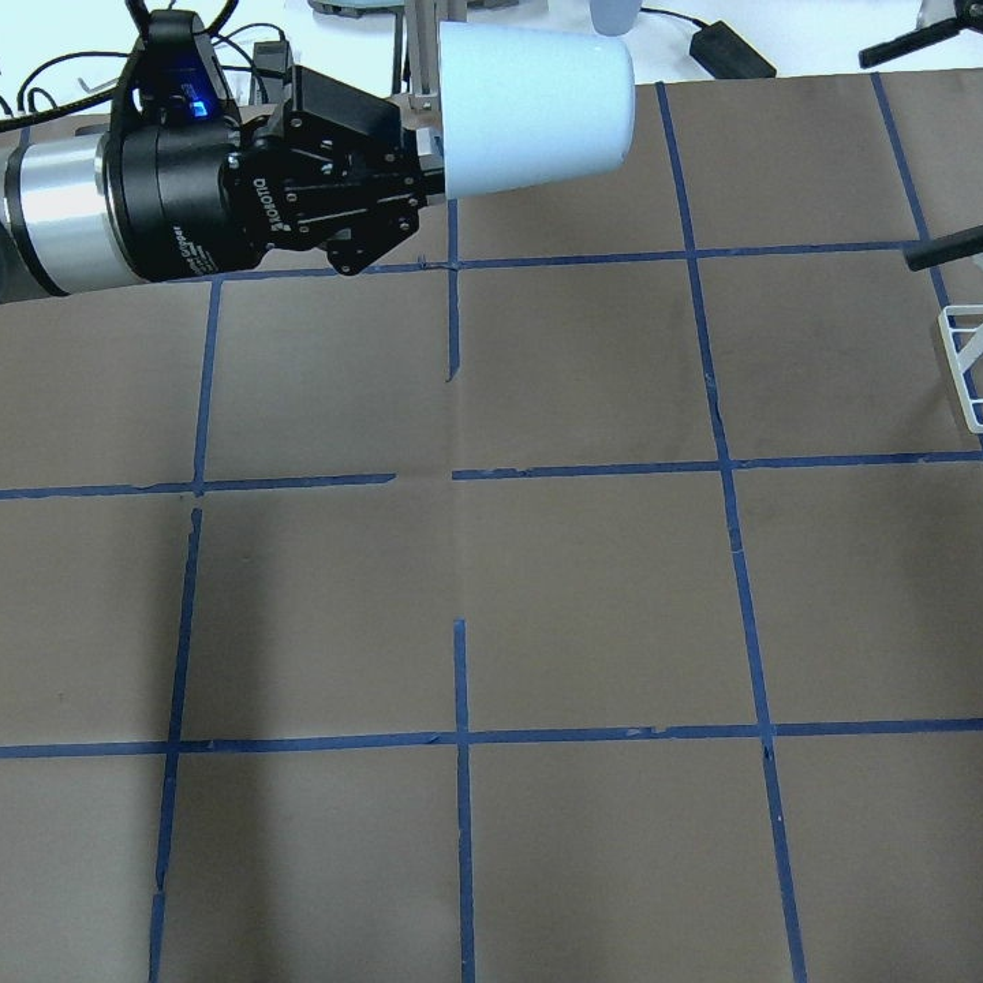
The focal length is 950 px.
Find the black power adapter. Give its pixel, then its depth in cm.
(722, 53), 115.5 cm
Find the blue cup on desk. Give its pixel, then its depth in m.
(608, 17), 1.187 m
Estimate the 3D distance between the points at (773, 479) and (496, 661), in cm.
30.4
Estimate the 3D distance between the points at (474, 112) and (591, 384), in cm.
52.8
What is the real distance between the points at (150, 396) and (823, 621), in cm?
65.7
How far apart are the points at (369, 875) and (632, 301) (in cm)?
58.6
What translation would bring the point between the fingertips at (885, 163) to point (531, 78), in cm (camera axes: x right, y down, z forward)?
-16.2, -2.8, -2.3
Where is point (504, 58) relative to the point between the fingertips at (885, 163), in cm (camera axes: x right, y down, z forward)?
-17.4, -3.7, -2.4
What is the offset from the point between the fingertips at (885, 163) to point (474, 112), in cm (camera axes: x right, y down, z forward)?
-18.7, -1.4, -2.3
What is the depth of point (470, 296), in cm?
96.1
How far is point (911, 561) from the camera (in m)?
0.83
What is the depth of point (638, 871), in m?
0.74
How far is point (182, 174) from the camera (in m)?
0.45
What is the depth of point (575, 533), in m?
0.86
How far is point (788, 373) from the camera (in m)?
0.91
